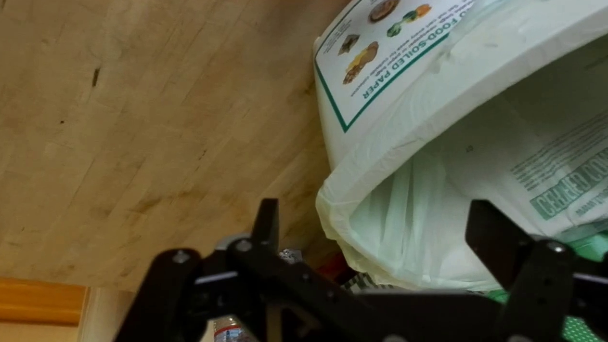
depth of pixel <433, 32>:
23.6 cm
depth of pixel <339, 181>:
22.5 cm
depth of pixel <115, 276>:
58.1 cm
depth of pixel <42, 202>:
43.6 cm
